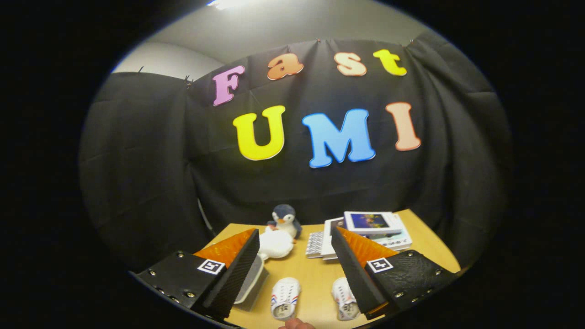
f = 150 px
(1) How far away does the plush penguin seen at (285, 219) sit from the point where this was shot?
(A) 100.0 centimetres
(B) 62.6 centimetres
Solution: (B) 62.6 centimetres
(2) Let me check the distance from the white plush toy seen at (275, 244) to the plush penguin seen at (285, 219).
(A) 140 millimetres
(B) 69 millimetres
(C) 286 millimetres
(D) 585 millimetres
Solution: (A) 140 millimetres
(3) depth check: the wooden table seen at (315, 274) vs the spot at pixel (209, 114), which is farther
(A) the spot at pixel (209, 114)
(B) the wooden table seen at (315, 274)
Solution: (A) the spot at pixel (209, 114)
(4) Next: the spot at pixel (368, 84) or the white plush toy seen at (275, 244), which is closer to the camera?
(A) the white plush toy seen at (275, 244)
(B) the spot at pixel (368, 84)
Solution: (A) the white plush toy seen at (275, 244)
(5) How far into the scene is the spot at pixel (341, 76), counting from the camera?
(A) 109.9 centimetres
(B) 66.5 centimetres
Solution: (B) 66.5 centimetres
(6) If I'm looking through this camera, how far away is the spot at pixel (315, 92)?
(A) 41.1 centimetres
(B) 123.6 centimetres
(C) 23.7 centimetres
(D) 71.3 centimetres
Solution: (D) 71.3 centimetres
